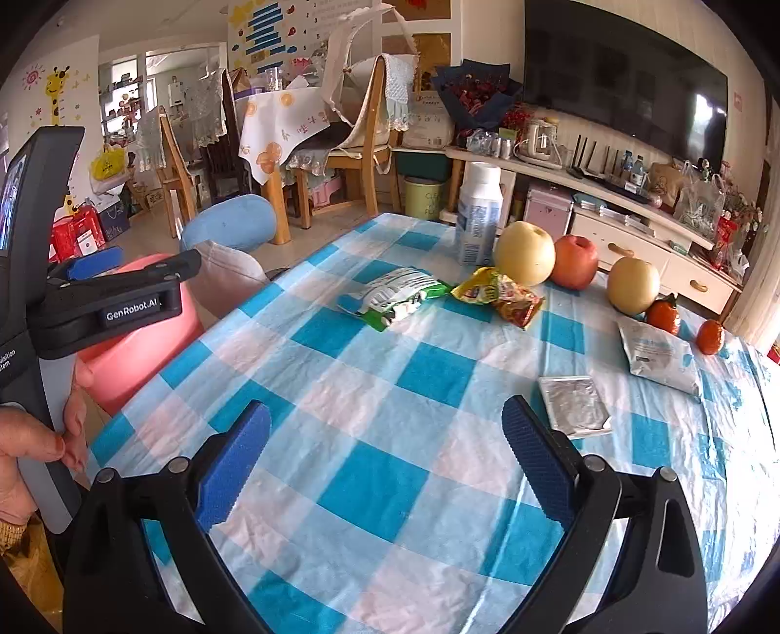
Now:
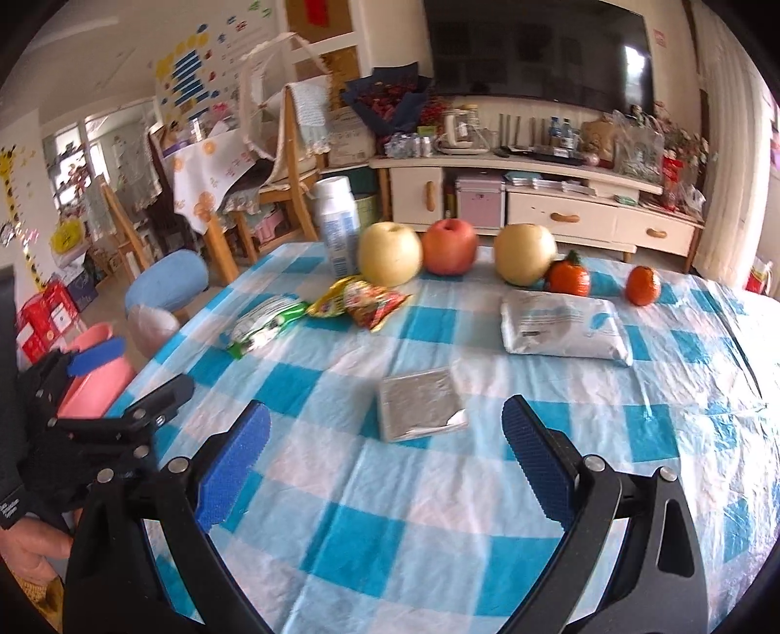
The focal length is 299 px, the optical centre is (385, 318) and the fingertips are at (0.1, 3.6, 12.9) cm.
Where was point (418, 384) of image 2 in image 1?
[573, 388]
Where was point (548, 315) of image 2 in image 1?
[654, 346]
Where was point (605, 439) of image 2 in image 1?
[688, 457]
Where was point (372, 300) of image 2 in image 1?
[523, 297]
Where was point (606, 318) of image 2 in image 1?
[691, 359]
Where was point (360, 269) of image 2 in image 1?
[493, 261]
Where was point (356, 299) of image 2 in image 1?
[510, 293]
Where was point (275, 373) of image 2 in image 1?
[420, 353]
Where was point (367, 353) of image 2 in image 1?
[515, 350]
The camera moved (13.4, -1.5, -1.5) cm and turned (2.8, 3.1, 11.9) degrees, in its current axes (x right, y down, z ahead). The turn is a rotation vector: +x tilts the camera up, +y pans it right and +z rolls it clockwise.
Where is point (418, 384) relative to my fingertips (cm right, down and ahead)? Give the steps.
Match in image 1: (573, 388)
Lens distortion: too large to triangulate
Depth by eye ~ 23.9 cm
Right of the camera = (x - centre x) * depth / focal length = (418 - 385) * 23.9 / 299 = 2.6 cm
Down from the camera = (y - centre y) * depth / focal length = (384 - 318) * 23.9 / 299 = 5.3 cm
Offset = (right, down, depth) - fingertips = (2.6, 5.3, 23.9) - (0.1, 3.6, 12.9) = (2.5, 1.7, 11.0) cm
Is that point where the fingertips would close? no
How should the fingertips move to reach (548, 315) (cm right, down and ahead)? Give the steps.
Match in image 1: (654, 346)
Lens distortion: too large to triangulate
Depth by eye ~ 26.8 cm
Right of the camera ~ 16.4 cm
Down from the camera ~ -0.3 cm
Offset = (right, down, depth) - fingertips = (16.4, -0.3, 26.8) - (0.1, 3.6, 12.9) = (16.3, -3.9, 13.9) cm
Is that point where the fingertips would close? no
